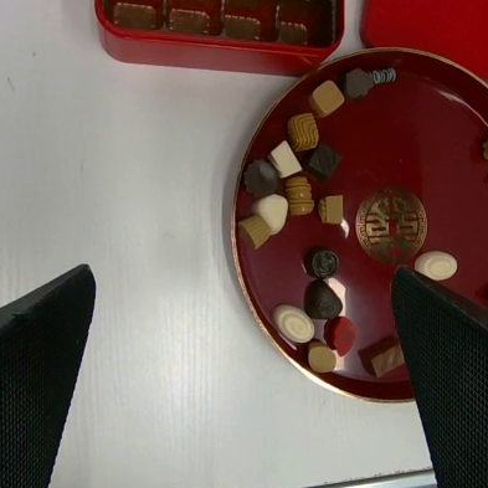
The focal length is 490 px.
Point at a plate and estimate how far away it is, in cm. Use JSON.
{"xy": [410, 178], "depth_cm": 44.2}
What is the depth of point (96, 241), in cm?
38.0
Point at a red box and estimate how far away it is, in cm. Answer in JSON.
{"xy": [121, 8], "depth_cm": 38.3}
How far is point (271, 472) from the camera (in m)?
0.410
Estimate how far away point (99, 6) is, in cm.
33.1
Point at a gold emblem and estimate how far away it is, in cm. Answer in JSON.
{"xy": [391, 217], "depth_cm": 43.6}
